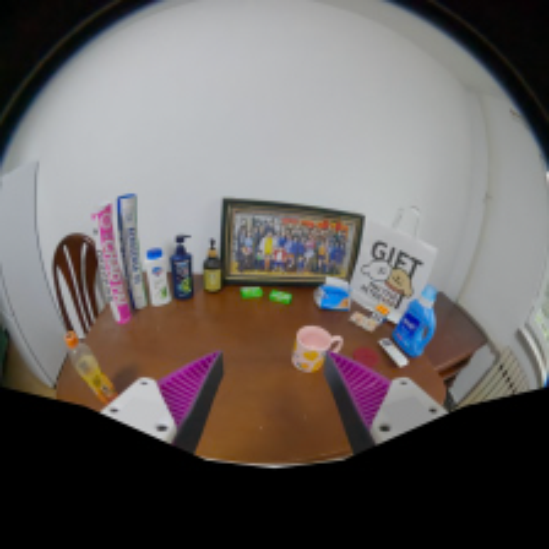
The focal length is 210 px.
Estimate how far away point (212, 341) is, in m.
0.599
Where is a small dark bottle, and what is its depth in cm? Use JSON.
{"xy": [214, 268], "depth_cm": 77.2}
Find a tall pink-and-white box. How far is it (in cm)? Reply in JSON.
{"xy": [111, 256], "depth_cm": 47.6}
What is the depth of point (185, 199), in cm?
78.4
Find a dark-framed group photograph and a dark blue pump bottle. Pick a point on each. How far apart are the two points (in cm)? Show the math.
Dark-framed group photograph: pixel (292, 243), depth ≈ 89.4 cm
Dark blue pump bottle: pixel (182, 265), depth ≈ 68.7 cm
Offset across the image ≈ 40.4 cm
Depth offset = 89.4 − 68.7 = 20.7 cm
Distance = √(offset across the image² + depth offset²) = √(40.4² + 20.7²) = 45.4 cm
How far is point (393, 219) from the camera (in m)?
0.978
